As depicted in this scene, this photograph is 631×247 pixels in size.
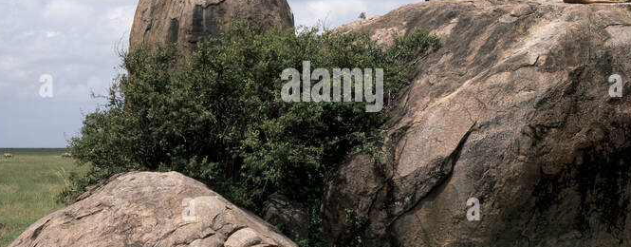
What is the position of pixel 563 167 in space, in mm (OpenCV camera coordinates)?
(3650, 650, 11435)

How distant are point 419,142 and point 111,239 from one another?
4.70m

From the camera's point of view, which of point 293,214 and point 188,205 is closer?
point 188,205

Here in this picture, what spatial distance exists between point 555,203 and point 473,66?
100.0 inches

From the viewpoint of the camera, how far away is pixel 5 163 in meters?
58.7

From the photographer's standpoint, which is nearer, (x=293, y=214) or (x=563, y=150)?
(x=563, y=150)

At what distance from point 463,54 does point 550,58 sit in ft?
5.48

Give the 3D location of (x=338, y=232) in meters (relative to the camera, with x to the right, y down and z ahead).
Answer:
(0.37, 1.77, 12.71)

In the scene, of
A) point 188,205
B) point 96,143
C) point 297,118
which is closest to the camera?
point 188,205

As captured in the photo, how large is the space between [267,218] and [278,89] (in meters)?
2.25

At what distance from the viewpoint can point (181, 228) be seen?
10411 millimetres

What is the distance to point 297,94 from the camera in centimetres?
1341

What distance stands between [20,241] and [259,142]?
4048 mm

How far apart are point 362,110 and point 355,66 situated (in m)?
1.03

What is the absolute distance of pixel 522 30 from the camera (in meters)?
12.6

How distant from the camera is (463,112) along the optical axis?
1170cm

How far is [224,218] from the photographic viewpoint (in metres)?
10.5

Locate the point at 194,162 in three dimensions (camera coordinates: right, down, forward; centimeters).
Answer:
(-214, 69, 1380)

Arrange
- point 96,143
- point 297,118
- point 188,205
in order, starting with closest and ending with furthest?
1. point 188,205
2. point 297,118
3. point 96,143

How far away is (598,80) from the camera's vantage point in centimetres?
1165

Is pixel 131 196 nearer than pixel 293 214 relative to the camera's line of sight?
Yes

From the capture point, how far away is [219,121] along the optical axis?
14.4 metres

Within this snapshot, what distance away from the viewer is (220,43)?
16155 millimetres
